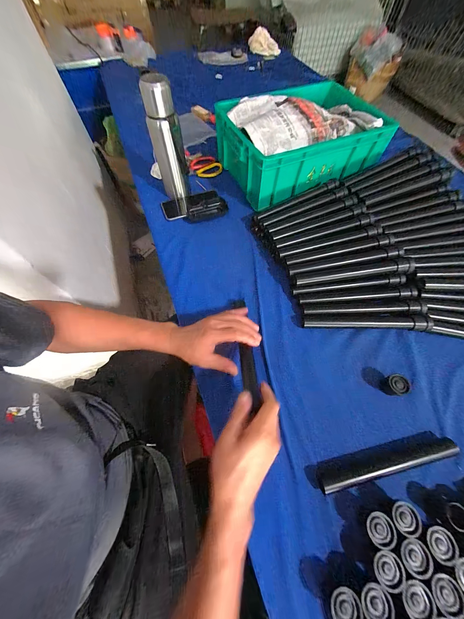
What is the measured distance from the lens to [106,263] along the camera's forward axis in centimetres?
91.8

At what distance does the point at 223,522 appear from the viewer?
0.763ft

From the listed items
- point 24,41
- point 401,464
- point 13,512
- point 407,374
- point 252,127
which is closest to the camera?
point 13,512

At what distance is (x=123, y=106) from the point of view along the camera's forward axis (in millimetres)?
1079

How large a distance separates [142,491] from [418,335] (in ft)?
1.927

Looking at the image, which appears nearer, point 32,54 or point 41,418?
point 41,418

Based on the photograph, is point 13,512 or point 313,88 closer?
point 13,512

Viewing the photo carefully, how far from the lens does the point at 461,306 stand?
1.452ft

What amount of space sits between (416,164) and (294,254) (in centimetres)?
43.8

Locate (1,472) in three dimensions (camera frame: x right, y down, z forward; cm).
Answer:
(-18.6, 13.1, 17.5)

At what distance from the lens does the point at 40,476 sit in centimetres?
20.4

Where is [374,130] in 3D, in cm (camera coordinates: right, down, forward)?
(35.0, -43.9, 53.5)

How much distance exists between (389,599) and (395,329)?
14.77 inches

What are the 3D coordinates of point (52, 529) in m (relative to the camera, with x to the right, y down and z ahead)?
(-0.170, 0.208, 0.206)

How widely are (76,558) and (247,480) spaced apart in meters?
0.190

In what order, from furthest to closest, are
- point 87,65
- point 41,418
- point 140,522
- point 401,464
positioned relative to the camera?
point 87,65
point 140,522
point 401,464
point 41,418

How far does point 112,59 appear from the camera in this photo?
1060 mm

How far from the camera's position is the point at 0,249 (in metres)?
0.453

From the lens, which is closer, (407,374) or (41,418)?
(41,418)

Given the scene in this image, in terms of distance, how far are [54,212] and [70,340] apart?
595mm

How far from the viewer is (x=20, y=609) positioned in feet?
0.539

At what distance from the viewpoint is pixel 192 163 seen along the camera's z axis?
0.688 m

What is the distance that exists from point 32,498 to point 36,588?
64 millimetres
